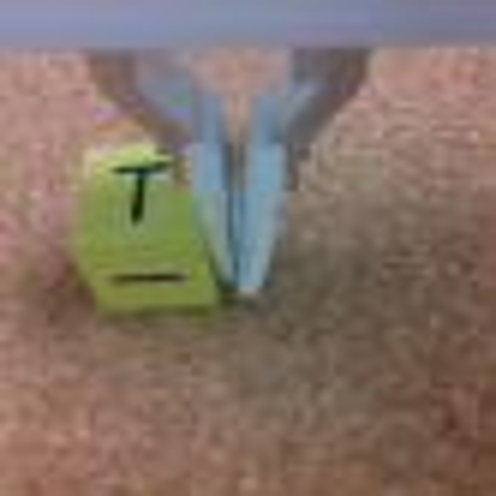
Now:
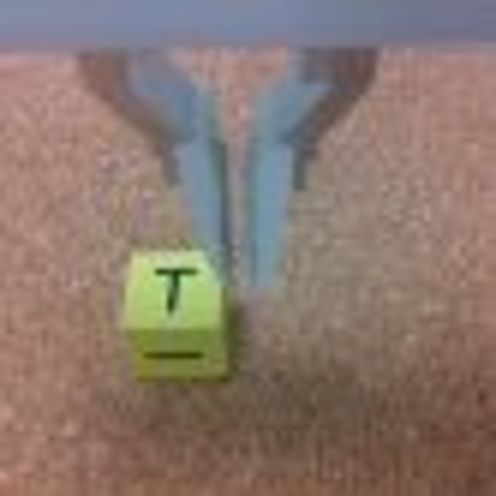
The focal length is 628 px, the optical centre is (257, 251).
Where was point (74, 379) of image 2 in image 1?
out of view
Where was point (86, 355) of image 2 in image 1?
out of view
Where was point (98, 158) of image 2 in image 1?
out of view
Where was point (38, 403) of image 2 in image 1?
out of view
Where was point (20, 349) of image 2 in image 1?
out of view
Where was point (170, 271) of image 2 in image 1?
moved
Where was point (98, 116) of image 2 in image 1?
out of view
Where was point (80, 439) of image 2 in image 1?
out of view
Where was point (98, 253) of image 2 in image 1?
out of view
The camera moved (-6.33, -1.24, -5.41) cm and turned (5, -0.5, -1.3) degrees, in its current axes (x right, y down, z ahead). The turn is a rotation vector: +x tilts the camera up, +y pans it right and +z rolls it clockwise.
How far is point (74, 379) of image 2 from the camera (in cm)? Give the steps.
Match in image 1: out of view, so can't triangulate
Depth ≈ 24.0 cm
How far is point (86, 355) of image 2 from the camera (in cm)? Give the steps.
Match in image 1: out of view, so can't triangulate
Depth ≈ 24.6 cm
